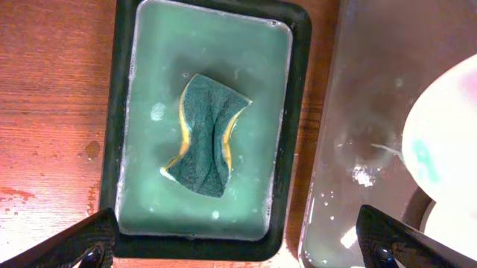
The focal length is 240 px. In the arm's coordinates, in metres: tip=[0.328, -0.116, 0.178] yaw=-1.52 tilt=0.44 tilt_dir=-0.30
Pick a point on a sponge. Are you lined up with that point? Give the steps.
Sponge: at (207, 134)
Going straight down, the gripper lands at: (214, 158)
Gap right in the picture ≈ -0.008 m
Gap up in the picture ≈ 0.025 m
Picture right, in the arm's axes = (cos(yaw), sin(yaw)) = (cos(-1.52), sin(-1.52)) = (0.051, -0.999)
Picture up, in the arm's axes = (-sin(yaw), cos(yaw)) = (0.999, 0.051)
Move = gap right * picture right + gap up * picture up = -0.008 * (0.051, -0.999) + 0.025 * (0.999, 0.051) = (0.025, 0.009) m
Goal = tip + move = (0.328, -0.116) + (0.025, 0.009) = (0.353, -0.107) m
Distance to move = sqrt(0.025^2 + 0.009^2) = 0.027 m
Lined up (within 0.02 m)? 0.027 >= 0.02, so no
